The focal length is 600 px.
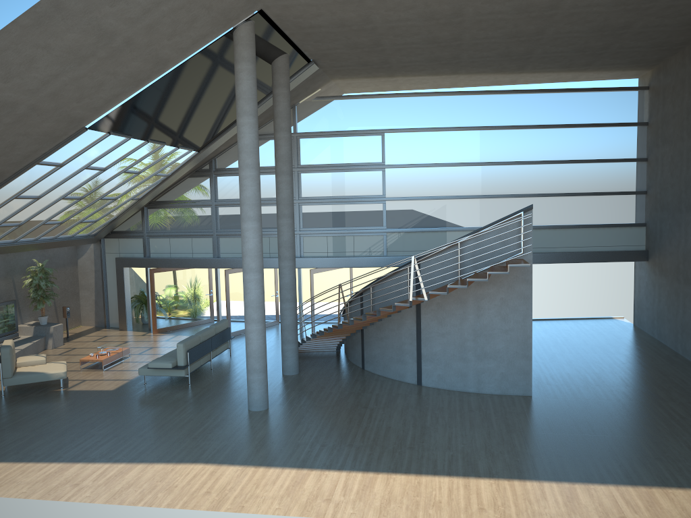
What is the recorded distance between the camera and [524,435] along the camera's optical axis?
9.49 metres

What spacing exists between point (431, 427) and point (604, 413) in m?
3.12

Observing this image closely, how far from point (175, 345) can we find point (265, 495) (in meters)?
9.40

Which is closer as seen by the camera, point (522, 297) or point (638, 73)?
point (522, 297)

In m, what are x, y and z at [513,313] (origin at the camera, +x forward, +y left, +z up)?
(11.32, -3.17, -1.04)

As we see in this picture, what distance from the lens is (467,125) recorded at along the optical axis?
16.4 meters

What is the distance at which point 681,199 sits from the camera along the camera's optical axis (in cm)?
1405

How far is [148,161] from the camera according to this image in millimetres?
14495

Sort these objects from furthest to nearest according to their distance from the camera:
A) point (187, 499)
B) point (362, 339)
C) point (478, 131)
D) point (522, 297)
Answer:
point (478, 131)
point (362, 339)
point (522, 297)
point (187, 499)

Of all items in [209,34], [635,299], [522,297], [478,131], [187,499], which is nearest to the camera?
[187,499]

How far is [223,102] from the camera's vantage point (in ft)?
44.0

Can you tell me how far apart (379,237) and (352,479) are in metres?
9.37

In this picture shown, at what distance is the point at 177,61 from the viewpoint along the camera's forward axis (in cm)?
1047

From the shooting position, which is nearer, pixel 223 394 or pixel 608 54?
pixel 223 394

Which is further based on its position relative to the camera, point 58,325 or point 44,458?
point 58,325

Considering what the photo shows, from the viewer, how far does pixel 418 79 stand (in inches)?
648

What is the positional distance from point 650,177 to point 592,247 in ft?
7.79

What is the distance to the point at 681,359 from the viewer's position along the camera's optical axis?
1375 cm

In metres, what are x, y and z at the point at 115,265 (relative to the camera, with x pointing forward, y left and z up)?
(18.87, 7.27, -0.20)

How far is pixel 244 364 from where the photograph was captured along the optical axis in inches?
560

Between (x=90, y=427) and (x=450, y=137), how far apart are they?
11326mm

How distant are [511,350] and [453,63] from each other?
289 inches

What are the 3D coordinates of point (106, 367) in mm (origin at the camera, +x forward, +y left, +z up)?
(14287, 5711, -2586)
